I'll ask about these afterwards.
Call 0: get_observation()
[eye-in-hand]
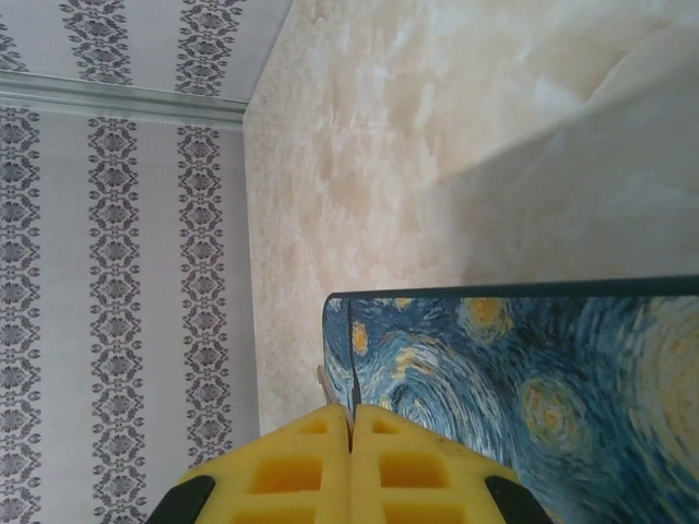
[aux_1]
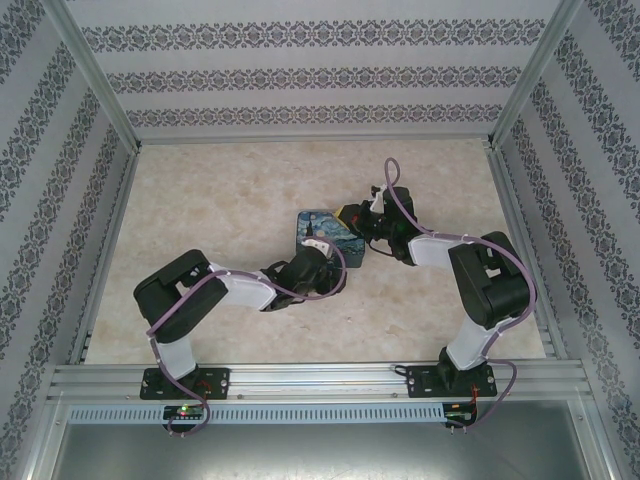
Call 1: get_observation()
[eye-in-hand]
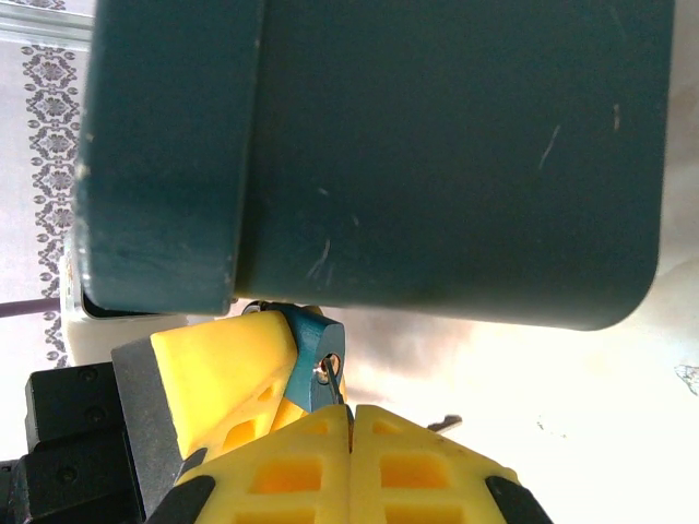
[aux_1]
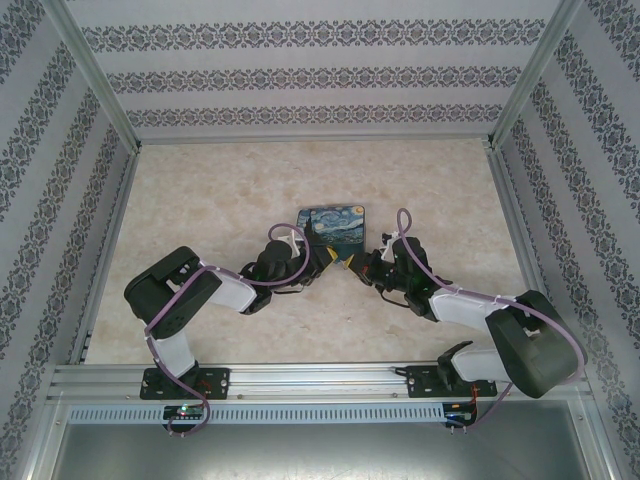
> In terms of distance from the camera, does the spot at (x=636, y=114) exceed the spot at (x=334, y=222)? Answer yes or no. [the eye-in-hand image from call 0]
no
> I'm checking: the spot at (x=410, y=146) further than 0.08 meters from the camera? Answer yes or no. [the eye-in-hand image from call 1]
no
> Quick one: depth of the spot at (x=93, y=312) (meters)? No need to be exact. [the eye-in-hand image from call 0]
0.65 meters
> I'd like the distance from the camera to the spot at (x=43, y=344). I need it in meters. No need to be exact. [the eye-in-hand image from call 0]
0.62 meters
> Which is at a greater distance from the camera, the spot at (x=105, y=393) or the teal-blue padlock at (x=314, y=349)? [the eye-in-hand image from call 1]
the spot at (x=105, y=393)
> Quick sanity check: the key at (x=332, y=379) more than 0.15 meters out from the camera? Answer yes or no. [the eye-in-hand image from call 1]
no
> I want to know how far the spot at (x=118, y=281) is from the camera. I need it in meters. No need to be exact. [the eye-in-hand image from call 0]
0.67 meters
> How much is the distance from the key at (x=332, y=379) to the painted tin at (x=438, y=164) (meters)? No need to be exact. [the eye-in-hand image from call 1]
0.07 meters
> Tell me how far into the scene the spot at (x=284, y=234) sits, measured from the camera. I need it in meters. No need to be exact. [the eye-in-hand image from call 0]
0.51 meters
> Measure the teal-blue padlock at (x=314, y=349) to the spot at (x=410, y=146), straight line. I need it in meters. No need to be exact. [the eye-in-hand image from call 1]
0.06 meters
